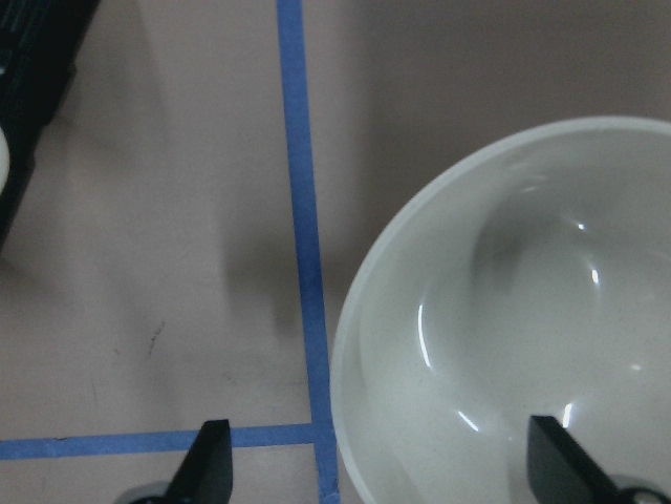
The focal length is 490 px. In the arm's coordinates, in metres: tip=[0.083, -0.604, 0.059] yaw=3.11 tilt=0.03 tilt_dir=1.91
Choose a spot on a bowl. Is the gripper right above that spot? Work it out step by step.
Bowl: pixel (509, 299)
Going straight down, the gripper lands at: (366, 367)
Error right in the picture ≈ 0.060 m
Error up in the picture ≈ 0.030 m
Picture right, in the arm's axes = (cos(yaw), sin(yaw)) = (cos(3.11), sin(3.11)) = (-1.000, 0.032)
Picture up, in the arm's axes = (-sin(yaw), cos(yaw)) = (-0.032, -1.000)
Move = error right · picture right + error up · picture up = 0.060 · (-1.000, 0.032) + 0.030 · (-0.032, -1.000) = (-0.061, -0.028) m
New position = tip + move = (0.083, -0.604) + (-0.061, -0.028) = (0.022, -0.632) m
Distance to move = √((-0.061)² + (-0.028)²) = 0.067 m
Lined up (within 0.02 m)? 0.067 ≥ 0.02, so no
